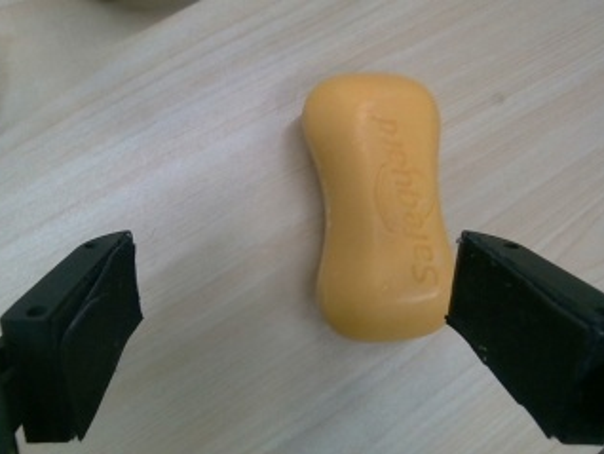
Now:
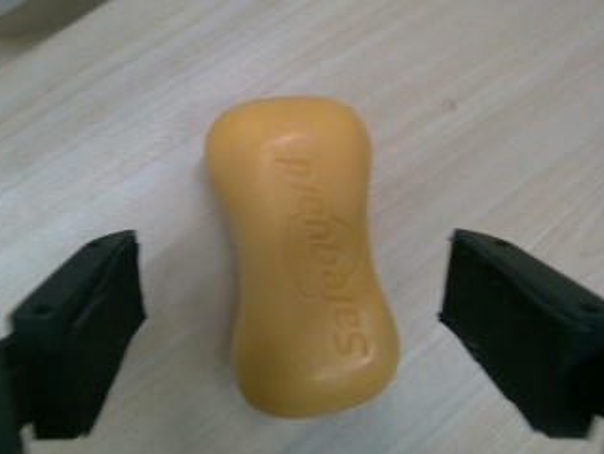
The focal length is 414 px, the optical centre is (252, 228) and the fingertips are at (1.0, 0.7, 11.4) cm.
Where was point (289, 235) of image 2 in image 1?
[379, 180]
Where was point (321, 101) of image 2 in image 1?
[403, 78]
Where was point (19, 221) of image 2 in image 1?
[140, 162]
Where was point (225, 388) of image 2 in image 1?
[301, 323]
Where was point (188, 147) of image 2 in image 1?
[281, 113]
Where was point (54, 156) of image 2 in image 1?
[171, 111]
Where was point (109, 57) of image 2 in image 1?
[220, 34]
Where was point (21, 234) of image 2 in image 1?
[141, 173]
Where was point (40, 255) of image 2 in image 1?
[154, 192]
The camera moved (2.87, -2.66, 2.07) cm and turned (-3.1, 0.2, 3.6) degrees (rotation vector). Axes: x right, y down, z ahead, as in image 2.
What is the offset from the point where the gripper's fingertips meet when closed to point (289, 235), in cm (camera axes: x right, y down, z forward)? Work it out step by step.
Same point in image 1: (379, 180)
Lens distortion: small
Without the rotation = (379, 180) rotated by (3.1, -0.2, -3.6) degrees = (374, 149)
Parallax in y = 149 - 235 = -86 px
Pixels from centre = 149 - 228 = -79 px
Depth = (focal length * move down - pixels from centre * move ahead) / parallax = (414 * (-2.66) - (-79) * 2.07) / (-86) = (-1101.24 - (-163.53)) / (-86) = -937.71 / (-86) = 10.9 cm
Right of the camera = (x - centre x) * depth / focal length = (289 - 252) * 10.9 / 414 = 1.0 cm
Down from the camera = (y - centre y) * depth / focal length = (235 - 228) * 10.9 / 414 = 0.2 cm
From the fingertips = (right, down, depth) - fingertips = (1.0, 0.2, 10.9) - (1.0, 0.7, 11.4) = (0.0, -0.5, -0.5) cm
If I closed now, would that point be between the fingertips? yes
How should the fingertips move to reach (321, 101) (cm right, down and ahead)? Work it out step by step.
Same point in image 1: (403, 78)
Lens distortion: small
Without the rotation = (403, 78) rotated by (3.1, -0.2, -3.6) degrees = (394, 43)
Parallax in x = 394 - 321 = 73 px
Pixels from centre = 394 - 252 = 142 px
Depth = (focal length * move right - pixels from centre * move ahead) / parallax = (414 * 2.87 - 142 * 2.07) / 73 = (1188.18 - 293.94) / 73 = 894.24 / 73 = 12.2 cm
Right of the camera = (x - centre x) * depth / focal length = (321 - 252) * 12.2 / 414 = 2.0 cm
Down from the camera = (y - centre y) * depth / focal length = (101 - 228) * 12.2 / 414 = -3.7 cm
From the fingertips = (right, down, depth) - fingertips = (2.0, -3.7, 12.2) - (1.0, 0.7, 11.4) = (1.0, -4.4, 0.8) cm
If I closed now, would that point be between the fingertips? no
